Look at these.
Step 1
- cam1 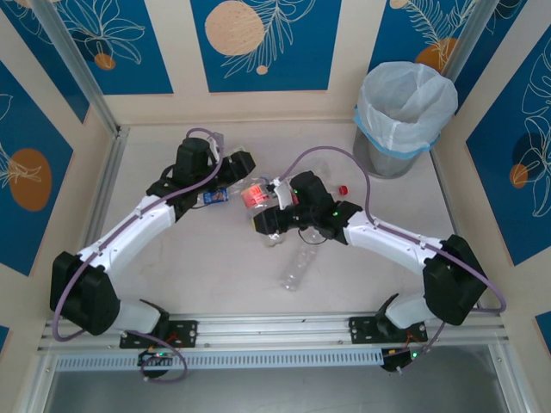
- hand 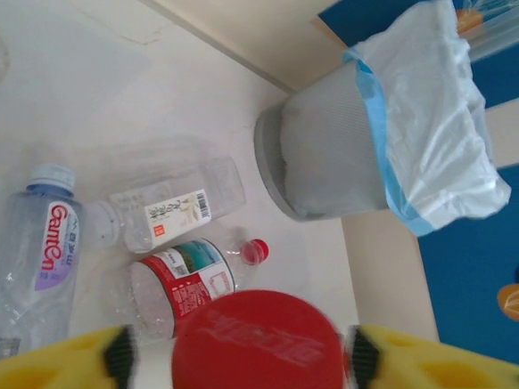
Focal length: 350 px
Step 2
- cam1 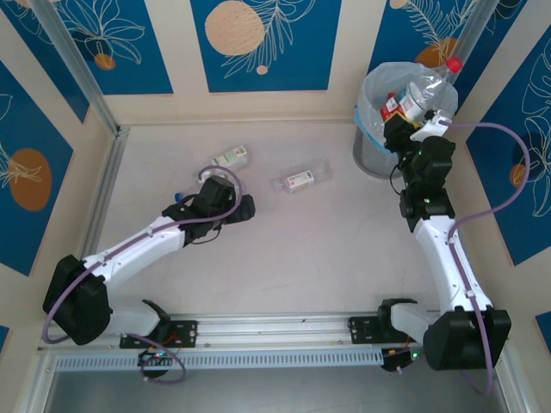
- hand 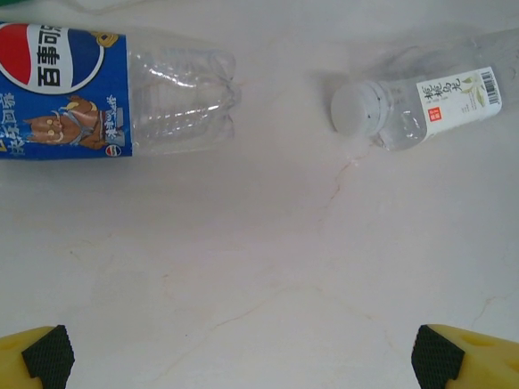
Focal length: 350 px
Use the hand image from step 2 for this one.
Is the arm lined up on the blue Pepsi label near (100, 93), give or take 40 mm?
no

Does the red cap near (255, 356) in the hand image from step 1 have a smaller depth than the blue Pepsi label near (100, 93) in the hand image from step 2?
yes

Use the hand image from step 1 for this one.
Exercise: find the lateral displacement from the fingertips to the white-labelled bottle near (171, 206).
left: 63 mm

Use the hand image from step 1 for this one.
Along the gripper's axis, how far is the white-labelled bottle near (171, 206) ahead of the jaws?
approx. 236 mm

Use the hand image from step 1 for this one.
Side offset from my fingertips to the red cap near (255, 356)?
right: 4 mm

